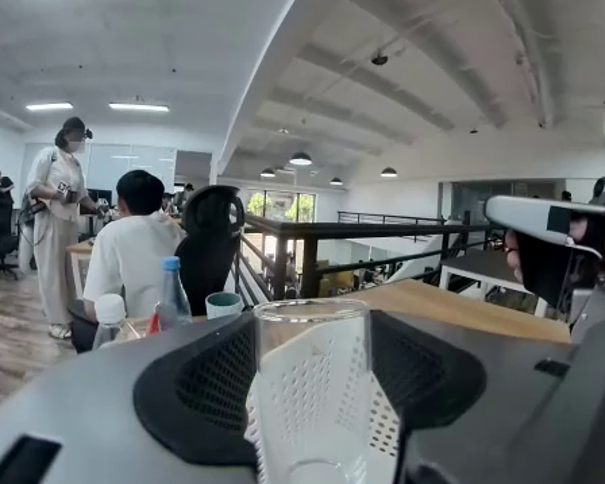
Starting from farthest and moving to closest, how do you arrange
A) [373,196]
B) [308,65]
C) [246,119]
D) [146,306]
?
1. [373,196]
2. [308,65]
3. [246,119]
4. [146,306]

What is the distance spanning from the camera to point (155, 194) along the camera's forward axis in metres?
0.719

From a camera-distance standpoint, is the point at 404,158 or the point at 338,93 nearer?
the point at 338,93

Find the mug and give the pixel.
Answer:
(222, 304)

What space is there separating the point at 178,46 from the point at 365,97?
12.795ft

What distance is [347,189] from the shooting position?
7.326 m

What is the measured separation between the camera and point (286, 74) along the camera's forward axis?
3.186 meters

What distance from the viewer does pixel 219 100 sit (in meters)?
4.155

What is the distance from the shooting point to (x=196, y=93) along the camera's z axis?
3694 mm

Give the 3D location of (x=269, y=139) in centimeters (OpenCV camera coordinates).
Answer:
(-107.3, -322.0, 587.6)

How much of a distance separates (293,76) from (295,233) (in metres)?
3.951

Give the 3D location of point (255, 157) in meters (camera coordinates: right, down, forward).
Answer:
(-1.575, -2.803, 6.306)

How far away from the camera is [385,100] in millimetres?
3764

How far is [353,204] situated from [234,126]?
223.25 inches

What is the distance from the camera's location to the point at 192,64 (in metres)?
2.620

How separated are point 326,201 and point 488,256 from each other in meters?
5.498

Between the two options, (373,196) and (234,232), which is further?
(373,196)

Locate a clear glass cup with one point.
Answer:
(311,448)

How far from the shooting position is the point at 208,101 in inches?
160.29
